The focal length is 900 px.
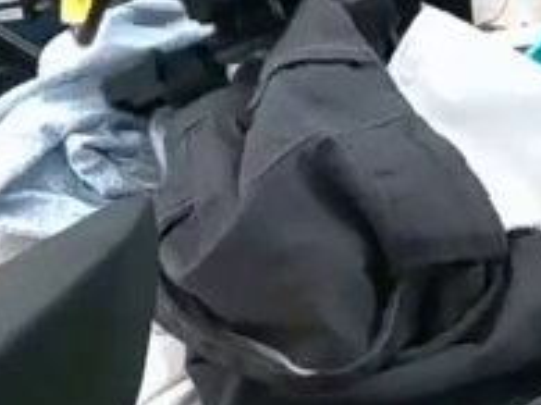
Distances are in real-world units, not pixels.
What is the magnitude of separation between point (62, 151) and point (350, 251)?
0.21 meters

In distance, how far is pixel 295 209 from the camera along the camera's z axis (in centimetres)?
28.9

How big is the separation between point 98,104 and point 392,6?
0.15 m

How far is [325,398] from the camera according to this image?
0.991 ft

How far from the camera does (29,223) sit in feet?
1.41

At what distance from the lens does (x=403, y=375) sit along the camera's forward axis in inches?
11.77

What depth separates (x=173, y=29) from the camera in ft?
1.44

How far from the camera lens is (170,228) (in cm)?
31.5

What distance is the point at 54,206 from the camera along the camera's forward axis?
0.43 meters

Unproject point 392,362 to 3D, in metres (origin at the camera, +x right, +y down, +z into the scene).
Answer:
(0.040, 0.051, 0.300)

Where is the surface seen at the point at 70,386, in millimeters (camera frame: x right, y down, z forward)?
(-17, 16, 83)

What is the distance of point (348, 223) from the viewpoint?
0.957 feet

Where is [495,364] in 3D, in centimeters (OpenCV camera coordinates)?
(7.3, 5.2, 29.8)

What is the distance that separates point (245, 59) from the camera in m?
0.41
